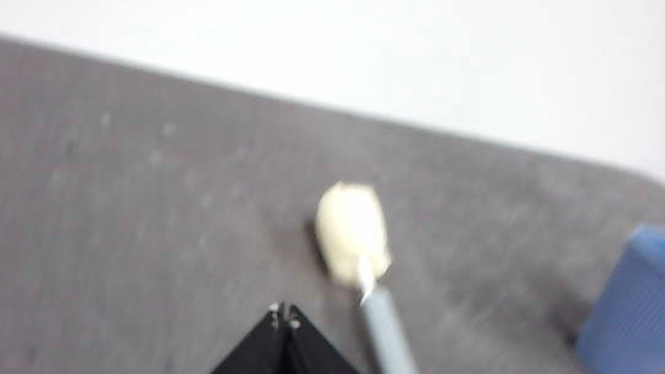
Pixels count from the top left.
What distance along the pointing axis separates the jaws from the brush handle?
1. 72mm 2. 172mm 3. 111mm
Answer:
2
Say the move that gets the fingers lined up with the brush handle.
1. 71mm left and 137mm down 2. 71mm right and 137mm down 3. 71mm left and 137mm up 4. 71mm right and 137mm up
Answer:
2
